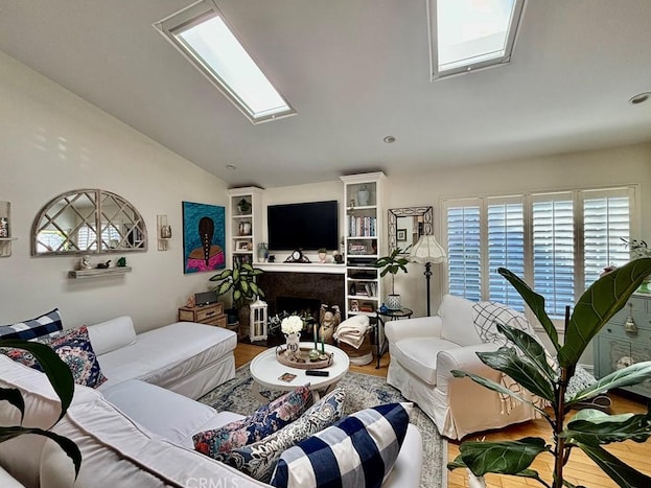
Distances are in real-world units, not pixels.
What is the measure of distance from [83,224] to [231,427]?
2801 millimetres

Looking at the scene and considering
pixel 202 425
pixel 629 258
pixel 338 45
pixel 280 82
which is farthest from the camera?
pixel 629 258

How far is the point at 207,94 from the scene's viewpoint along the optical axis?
8.06ft

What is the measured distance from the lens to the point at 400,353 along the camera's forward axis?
95.6 inches

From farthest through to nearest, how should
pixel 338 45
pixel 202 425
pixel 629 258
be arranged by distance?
1. pixel 629 258
2. pixel 338 45
3. pixel 202 425

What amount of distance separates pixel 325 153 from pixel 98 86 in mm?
2228

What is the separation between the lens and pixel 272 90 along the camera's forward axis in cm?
246

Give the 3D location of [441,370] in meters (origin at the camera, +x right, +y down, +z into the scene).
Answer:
(0.82, 0.89, 1.95)

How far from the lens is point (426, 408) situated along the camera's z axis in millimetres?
2124

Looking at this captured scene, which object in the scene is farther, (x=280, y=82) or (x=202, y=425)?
(x=280, y=82)

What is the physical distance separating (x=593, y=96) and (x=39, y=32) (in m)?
4.15

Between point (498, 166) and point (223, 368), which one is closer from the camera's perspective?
point (223, 368)

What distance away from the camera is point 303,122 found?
107 inches

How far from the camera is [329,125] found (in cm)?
273

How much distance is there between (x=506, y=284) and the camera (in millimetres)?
3155

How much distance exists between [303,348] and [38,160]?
9.39 ft

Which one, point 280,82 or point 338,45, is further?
point 280,82

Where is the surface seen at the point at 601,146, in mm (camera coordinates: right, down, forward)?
(2796, -988, 2772)

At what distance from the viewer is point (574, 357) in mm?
662

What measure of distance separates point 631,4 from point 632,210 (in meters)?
2.07

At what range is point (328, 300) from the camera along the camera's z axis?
3.81m

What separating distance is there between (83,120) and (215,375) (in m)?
2.81

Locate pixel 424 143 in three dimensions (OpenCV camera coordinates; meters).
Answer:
(1.05, -1.06, 2.90)
